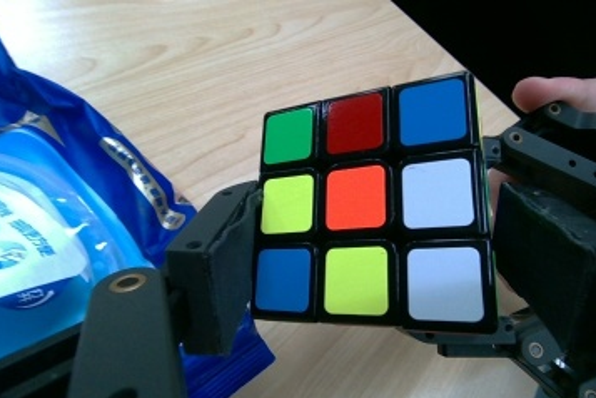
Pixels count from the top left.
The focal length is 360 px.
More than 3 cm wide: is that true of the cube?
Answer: yes
